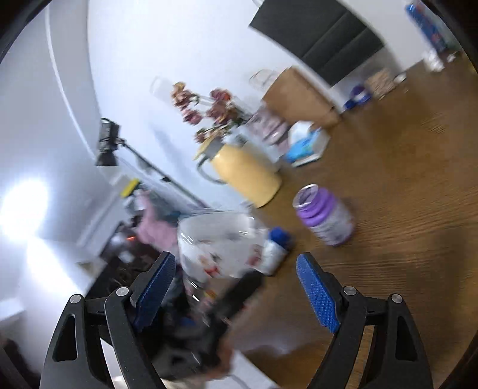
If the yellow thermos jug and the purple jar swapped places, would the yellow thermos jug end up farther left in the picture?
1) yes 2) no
2

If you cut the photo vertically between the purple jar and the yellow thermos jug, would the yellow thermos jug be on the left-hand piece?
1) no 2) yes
2

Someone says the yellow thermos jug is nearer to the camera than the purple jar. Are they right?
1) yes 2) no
2

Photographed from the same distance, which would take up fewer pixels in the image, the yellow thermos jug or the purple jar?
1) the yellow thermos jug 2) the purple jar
2

